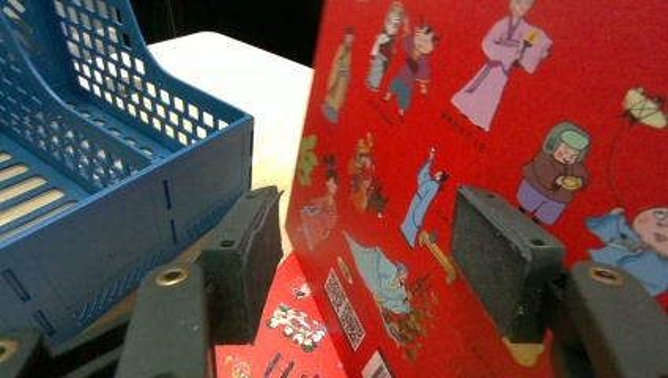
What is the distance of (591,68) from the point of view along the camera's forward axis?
0.09m

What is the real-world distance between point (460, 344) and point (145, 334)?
0.10 meters

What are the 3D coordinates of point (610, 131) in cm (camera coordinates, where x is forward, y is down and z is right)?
(8.3, -1.4, 6.7)

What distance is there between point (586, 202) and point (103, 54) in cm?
39.0

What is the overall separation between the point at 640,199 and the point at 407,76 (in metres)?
0.09

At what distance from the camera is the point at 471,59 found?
0.12m

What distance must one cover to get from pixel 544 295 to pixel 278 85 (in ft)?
1.61

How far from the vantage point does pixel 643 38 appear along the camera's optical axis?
0.254ft

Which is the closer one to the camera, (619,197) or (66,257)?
(619,197)

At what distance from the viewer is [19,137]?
0.30 metres

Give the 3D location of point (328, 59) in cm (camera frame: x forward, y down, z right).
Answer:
(19.4, -7.4, -0.3)

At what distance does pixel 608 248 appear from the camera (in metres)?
0.08

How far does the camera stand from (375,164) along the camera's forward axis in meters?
0.16

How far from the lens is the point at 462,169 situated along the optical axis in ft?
0.40

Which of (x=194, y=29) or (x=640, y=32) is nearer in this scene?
(x=640, y=32)

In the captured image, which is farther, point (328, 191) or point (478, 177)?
point (328, 191)

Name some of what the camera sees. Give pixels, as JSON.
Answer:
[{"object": "rack", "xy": [101, 180]}]

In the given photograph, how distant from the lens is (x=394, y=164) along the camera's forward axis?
0.15 m
